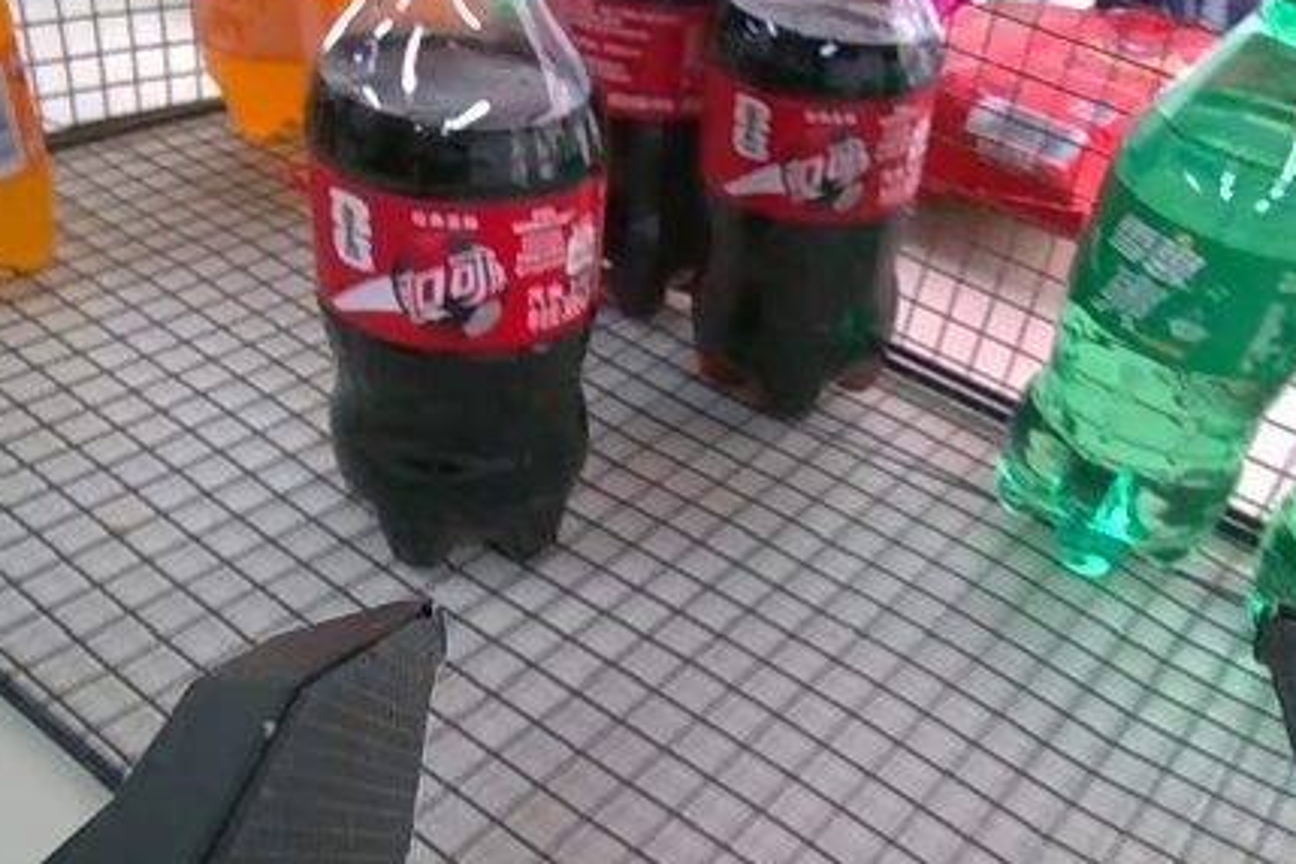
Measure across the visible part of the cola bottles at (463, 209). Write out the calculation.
True size ≈ 5.9 cm
Opposite edges: (313, 217), (603, 203)
Size in the image = √((603 - 313)² + (217 - 203)²) = 290 px
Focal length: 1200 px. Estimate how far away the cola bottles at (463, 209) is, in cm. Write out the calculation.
Depth = focal length · true size / size in the image = 1200 · 5.9 / 290 = 24.4 cm
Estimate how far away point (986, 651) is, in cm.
30.1
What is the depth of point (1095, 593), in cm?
32.5
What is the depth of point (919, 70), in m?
0.30
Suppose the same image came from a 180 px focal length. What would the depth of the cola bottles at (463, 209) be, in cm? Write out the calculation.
Depth = focal length · true size / size in the image = 180 · 5.9 / 290 = 3.7 cm
